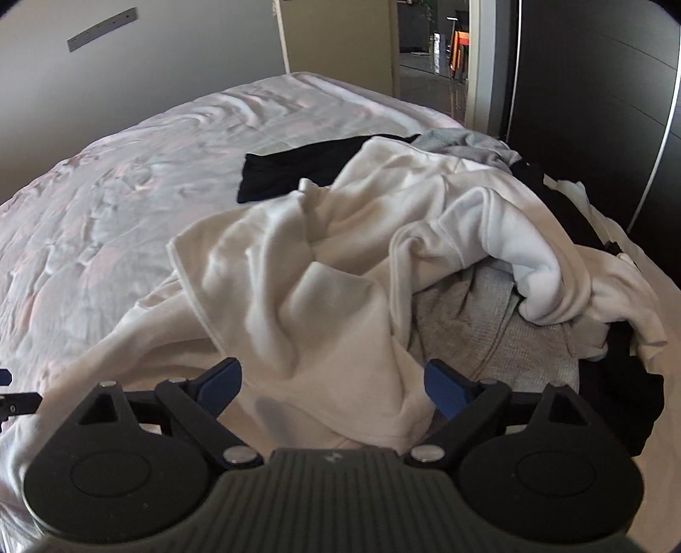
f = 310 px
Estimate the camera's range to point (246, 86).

approx. 918 millimeters

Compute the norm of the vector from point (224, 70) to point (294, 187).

approx. 1604 millimeters

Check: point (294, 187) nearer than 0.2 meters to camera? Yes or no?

no

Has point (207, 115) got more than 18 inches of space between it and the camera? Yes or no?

yes

